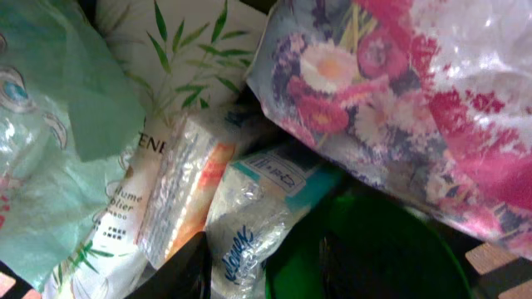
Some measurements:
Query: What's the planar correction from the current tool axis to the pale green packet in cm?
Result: 5.3 centimetres to the left and 4.9 centimetres up
